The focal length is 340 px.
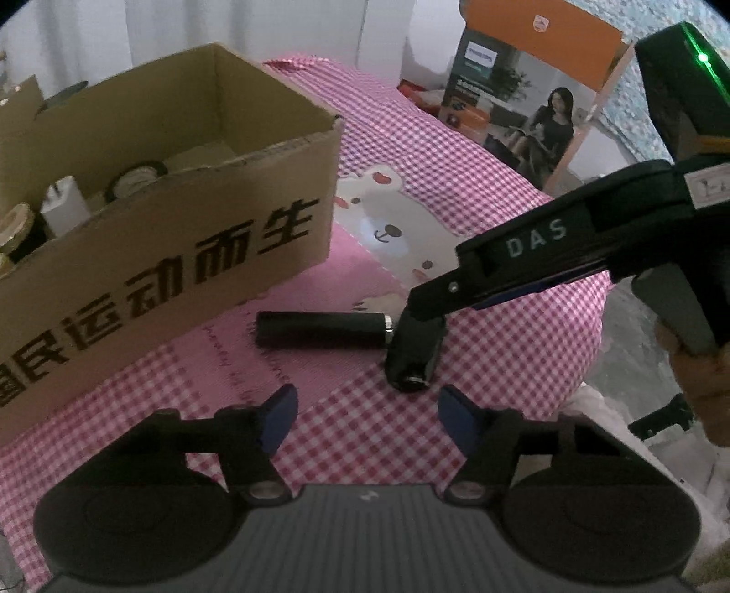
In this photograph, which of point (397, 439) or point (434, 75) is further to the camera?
point (434, 75)

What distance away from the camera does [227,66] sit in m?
0.22

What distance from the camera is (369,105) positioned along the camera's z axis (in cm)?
38.2

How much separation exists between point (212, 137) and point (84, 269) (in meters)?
0.26

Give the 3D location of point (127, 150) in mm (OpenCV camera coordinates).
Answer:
(-242, -160, 248)

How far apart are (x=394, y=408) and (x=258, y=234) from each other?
129 mm

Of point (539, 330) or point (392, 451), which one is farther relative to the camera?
point (539, 330)

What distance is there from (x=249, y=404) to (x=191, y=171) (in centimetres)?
13.3

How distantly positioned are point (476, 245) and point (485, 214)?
0.719 feet

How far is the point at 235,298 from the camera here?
209 mm

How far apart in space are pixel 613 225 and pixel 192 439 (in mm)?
134

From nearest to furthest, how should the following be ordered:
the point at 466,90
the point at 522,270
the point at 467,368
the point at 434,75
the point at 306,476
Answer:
the point at 522,270 → the point at 306,476 → the point at 467,368 → the point at 466,90 → the point at 434,75

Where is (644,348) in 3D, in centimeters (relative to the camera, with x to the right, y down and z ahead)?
(99.4, 13.9, 88.4)

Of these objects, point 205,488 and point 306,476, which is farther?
point 306,476

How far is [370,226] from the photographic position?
0.27 metres

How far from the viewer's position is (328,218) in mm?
206

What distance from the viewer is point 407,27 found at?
981 mm

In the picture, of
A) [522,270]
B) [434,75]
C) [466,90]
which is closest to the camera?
[522,270]

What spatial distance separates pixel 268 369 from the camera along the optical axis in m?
0.20

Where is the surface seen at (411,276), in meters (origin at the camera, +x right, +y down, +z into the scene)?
(0.034, -0.025, 0.250)

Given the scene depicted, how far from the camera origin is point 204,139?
30.2 cm

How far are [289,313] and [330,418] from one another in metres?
0.07

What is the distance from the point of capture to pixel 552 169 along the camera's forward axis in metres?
0.84
